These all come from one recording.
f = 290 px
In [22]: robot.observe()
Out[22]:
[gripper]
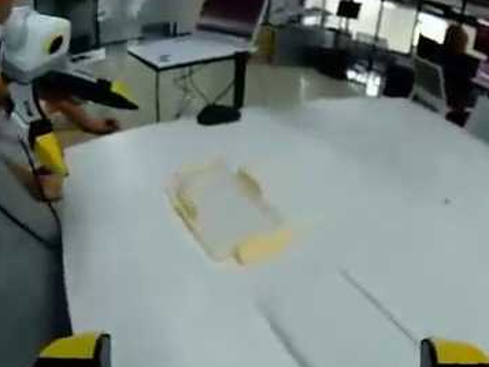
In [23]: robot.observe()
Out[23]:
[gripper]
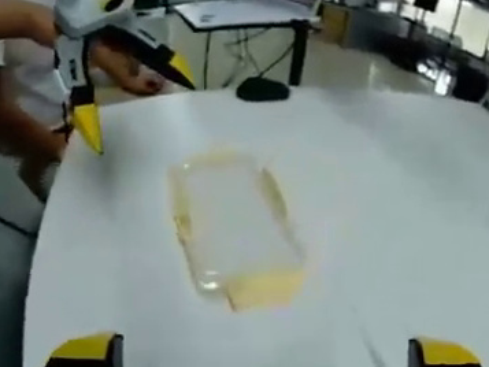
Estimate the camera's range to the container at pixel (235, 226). Approx. 11.2 inches
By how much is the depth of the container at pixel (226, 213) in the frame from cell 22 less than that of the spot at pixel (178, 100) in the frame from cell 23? 5.3 inches
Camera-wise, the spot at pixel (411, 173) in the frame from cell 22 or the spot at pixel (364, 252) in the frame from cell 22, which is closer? The spot at pixel (364, 252) in the frame from cell 22
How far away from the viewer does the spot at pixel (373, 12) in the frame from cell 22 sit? Approx. 170.0 inches
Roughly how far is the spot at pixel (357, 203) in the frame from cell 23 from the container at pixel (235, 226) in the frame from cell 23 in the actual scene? Approx. 5.7 inches
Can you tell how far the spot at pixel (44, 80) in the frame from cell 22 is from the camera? Approx. 10.7 inches
